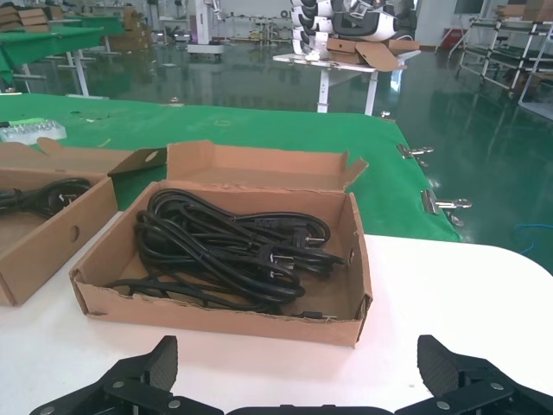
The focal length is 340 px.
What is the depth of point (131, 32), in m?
5.14
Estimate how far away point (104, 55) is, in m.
5.04
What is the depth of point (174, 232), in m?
0.35
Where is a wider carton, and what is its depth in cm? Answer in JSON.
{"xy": [271, 192], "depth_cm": 42.5}
